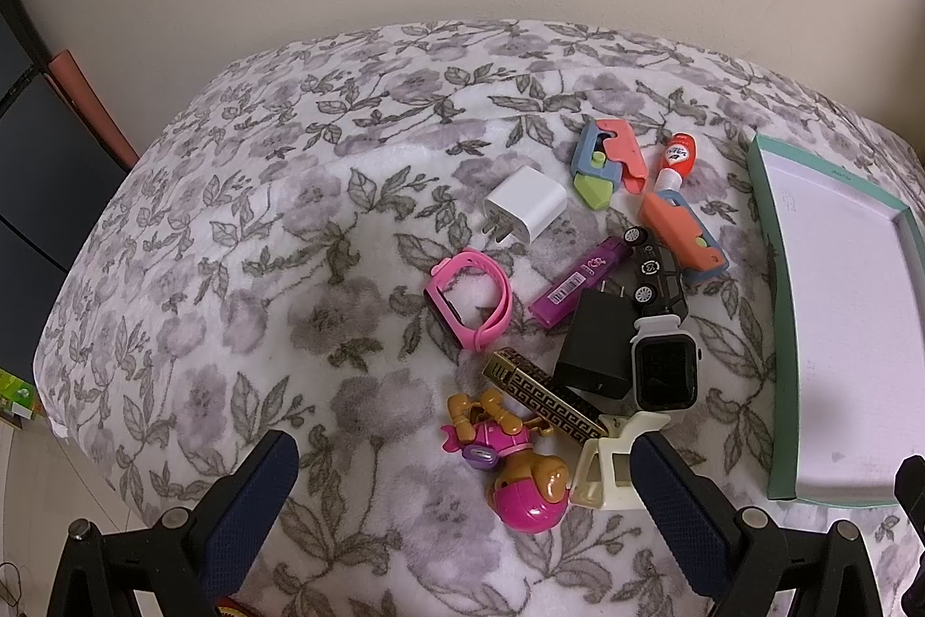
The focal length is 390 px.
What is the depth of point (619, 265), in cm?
24.5
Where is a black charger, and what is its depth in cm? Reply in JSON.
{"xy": [595, 356], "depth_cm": 19.5}
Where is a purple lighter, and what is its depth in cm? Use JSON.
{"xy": [582, 282], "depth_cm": 23.3}
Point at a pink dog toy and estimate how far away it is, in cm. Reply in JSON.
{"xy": [521, 484], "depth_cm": 16.9}
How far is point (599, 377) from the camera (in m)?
0.195
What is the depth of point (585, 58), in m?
0.361
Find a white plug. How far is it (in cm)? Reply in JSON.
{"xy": [524, 205], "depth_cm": 24.7}
